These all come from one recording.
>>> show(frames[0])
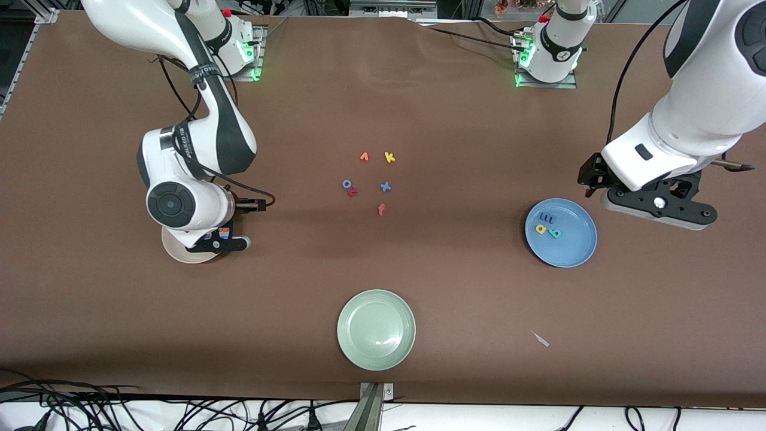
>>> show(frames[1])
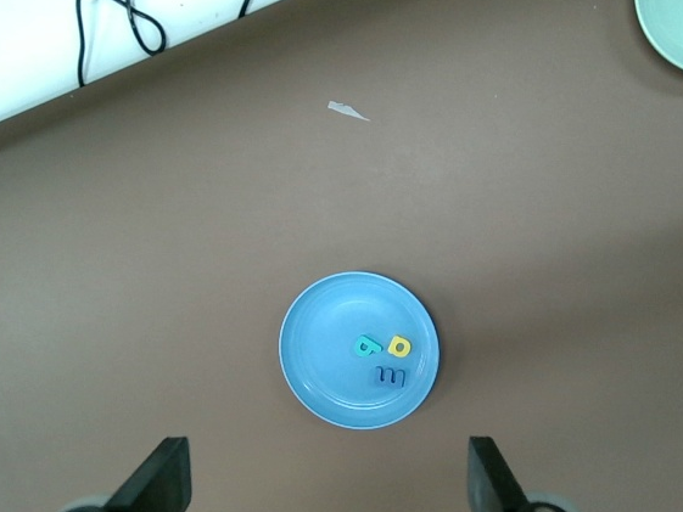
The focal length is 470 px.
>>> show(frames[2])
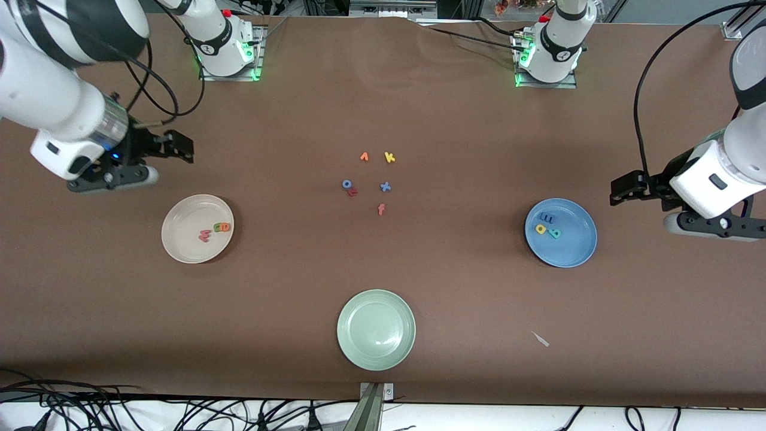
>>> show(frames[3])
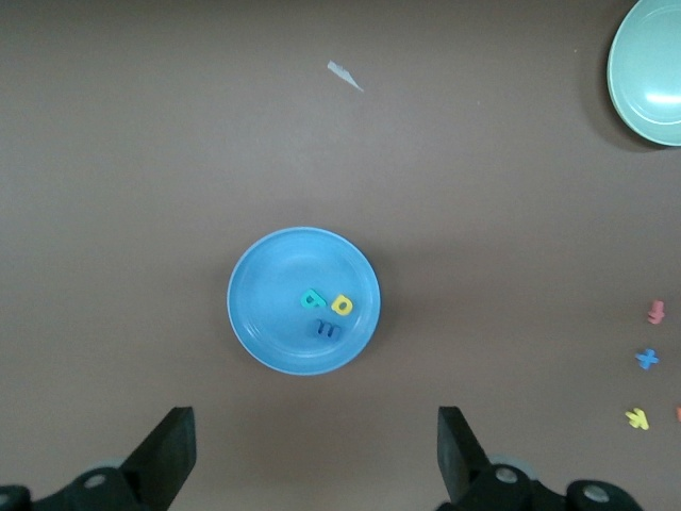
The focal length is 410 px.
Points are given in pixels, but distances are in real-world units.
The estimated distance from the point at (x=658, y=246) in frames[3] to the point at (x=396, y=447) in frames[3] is 46.4 cm.
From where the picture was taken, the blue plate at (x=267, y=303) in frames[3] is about 55.2 cm away.
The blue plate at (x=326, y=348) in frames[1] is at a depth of 59.8 cm.
